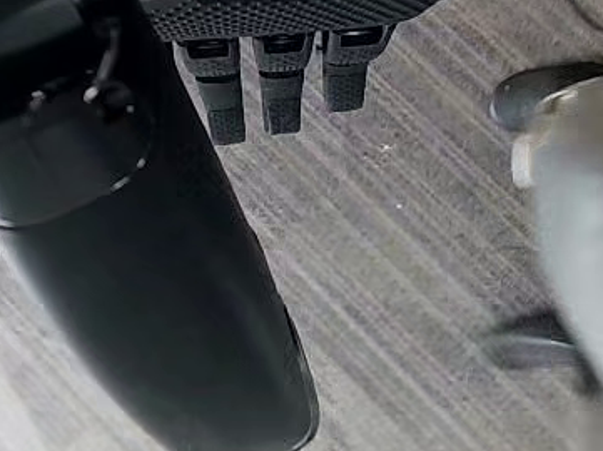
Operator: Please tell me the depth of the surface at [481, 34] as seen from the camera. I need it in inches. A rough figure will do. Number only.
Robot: 23
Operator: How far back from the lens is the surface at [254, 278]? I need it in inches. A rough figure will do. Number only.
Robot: 3
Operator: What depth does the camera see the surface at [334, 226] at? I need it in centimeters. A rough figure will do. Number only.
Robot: 72
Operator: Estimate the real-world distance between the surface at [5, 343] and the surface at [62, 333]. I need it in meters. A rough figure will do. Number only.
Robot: 1.26
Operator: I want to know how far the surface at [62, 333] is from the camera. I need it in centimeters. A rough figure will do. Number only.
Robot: 8
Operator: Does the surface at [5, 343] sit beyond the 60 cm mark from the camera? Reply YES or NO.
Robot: YES
